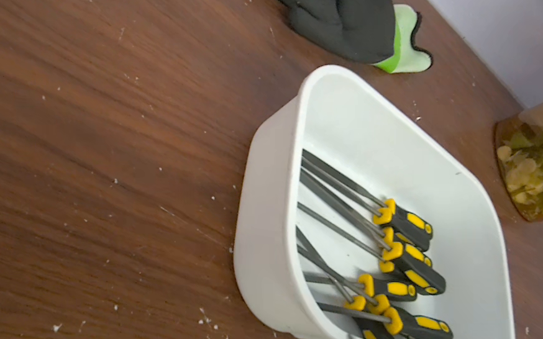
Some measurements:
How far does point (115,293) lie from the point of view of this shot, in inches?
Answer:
8 in
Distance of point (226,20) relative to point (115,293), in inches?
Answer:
8 in
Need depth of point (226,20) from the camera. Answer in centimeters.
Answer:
32 cm
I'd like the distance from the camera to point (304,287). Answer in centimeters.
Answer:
21 cm
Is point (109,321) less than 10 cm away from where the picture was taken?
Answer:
no
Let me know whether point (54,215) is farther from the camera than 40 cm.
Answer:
no
